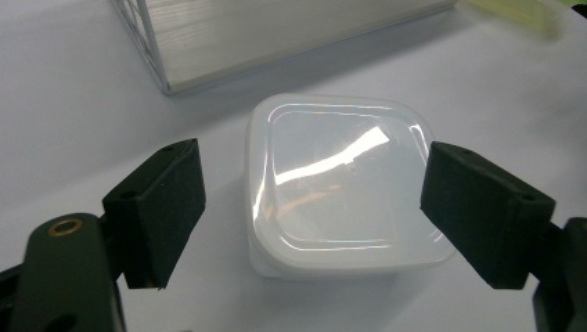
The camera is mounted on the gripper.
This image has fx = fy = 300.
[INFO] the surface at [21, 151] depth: 21.3 cm.
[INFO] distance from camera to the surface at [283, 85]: 28.7 cm.
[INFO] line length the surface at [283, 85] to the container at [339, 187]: 15.1 cm.
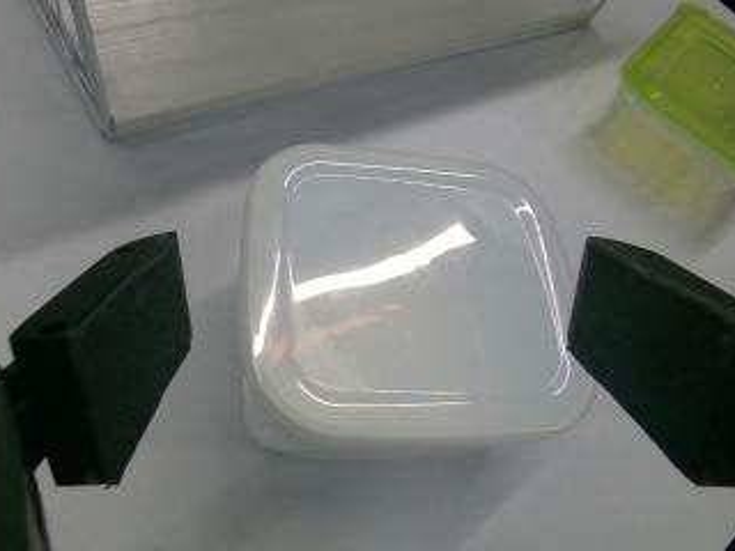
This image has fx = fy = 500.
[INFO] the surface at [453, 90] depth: 33.7 cm.
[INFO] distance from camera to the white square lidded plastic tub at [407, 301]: 17.2 cm.
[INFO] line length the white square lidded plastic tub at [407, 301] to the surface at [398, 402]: 3.5 cm.
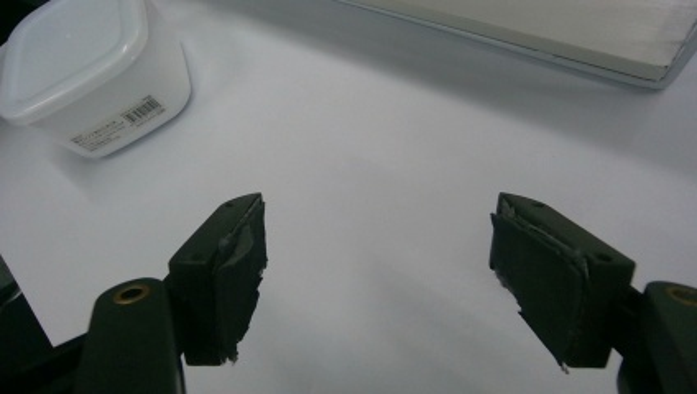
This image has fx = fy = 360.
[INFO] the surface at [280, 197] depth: 22.1 cm.
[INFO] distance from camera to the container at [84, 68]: 22.5 cm.
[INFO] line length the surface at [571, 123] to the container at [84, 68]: 29.1 cm.
